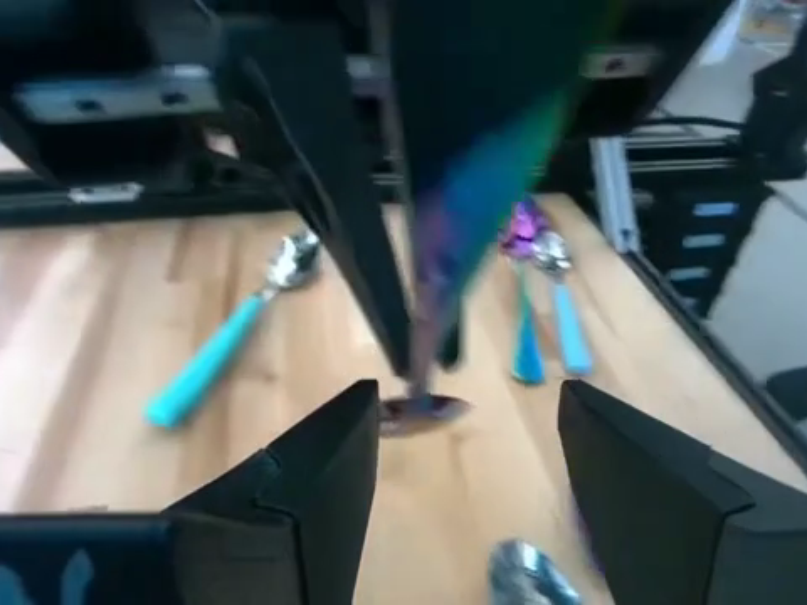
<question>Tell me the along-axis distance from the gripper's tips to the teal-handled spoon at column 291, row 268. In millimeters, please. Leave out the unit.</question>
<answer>305</answer>
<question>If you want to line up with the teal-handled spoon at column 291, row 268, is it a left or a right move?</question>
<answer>left</answer>
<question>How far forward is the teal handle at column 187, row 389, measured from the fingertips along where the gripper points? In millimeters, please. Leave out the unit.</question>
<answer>176</answer>
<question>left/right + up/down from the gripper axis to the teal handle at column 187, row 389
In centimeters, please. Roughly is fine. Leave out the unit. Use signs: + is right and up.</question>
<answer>(-14, -9)</answer>
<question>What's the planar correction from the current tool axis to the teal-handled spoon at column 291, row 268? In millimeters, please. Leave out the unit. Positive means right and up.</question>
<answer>(-111, -59)</answer>
